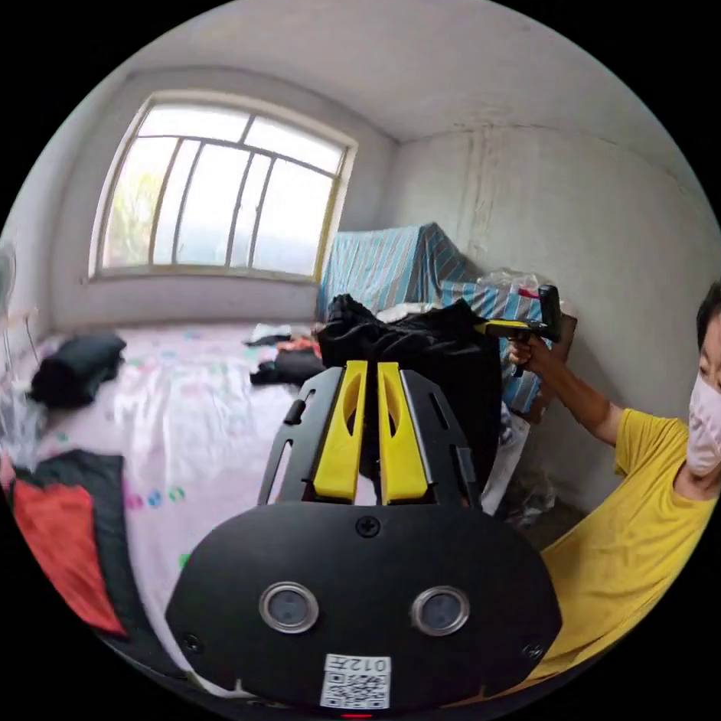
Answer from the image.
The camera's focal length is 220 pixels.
the spot at <510, 216> depth estimate: 1.53 m
depth of the spot at <177, 444>: 0.52 m
the spot at <511, 487> rearward offset from the spot at <273, 421>: 0.39 m
farther item, the spot at <528, 472> vs the spot at <333, 279>: the spot at <333, 279>
point-to-point distance the spot at <511, 487>–the spot at <177, 444>: 1.95 m
measured depth of the spot at <513, 266>: 1.62 m
distance between the spot at <528, 472> and the spot at <513, 266>: 1.82 m
